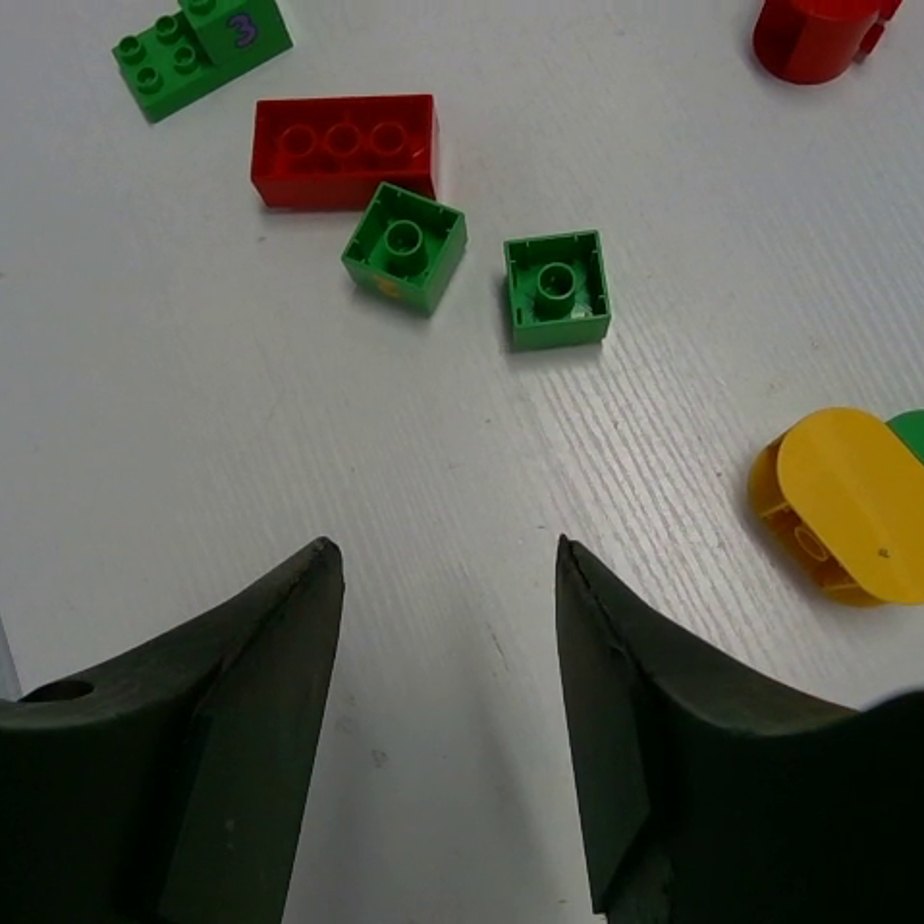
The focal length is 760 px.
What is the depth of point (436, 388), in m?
0.266
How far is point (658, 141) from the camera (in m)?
0.279
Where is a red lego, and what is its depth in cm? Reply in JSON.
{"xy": [321, 153], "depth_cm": 26.7}
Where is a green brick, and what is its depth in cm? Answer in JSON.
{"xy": [407, 245], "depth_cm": 26.6}
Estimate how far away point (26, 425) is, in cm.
27.4
